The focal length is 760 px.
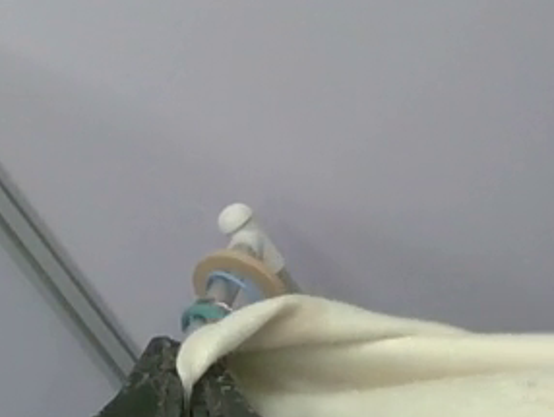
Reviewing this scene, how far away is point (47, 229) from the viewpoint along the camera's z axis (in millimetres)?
673

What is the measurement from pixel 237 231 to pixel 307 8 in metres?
0.173

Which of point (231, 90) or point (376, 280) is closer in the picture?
point (231, 90)

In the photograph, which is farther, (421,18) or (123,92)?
(123,92)

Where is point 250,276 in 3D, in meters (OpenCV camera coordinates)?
(-0.019, 0.047, 0.522)

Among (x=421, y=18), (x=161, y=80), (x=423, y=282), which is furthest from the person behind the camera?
(x=423, y=282)

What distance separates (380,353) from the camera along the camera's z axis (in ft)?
0.502

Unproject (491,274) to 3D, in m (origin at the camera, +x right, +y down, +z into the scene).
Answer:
(0.175, 0.055, 0.640)

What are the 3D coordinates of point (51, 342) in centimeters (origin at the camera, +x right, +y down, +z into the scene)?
(-20.1, 11.9, 65.2)

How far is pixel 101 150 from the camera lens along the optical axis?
2.094 ft

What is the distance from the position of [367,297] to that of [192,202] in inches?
6.76

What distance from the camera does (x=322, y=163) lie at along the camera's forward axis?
618 mm

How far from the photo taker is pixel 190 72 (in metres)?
0.602

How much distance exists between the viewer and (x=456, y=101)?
1.928 ft

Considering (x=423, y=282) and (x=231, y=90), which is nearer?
(x=231, y=90)

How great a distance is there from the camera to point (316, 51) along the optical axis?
1.915 ft

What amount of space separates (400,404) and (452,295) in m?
0.510

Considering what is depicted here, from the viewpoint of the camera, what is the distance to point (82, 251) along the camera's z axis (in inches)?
26.79

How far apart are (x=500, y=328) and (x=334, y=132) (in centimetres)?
22.4

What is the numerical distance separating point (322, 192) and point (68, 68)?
23.1cm

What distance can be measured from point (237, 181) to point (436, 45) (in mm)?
187

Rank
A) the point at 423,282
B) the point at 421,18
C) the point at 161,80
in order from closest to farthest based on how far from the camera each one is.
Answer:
the point at 421,18 → the point at 161,80 → the point at 423,282

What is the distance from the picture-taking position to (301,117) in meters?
0.606
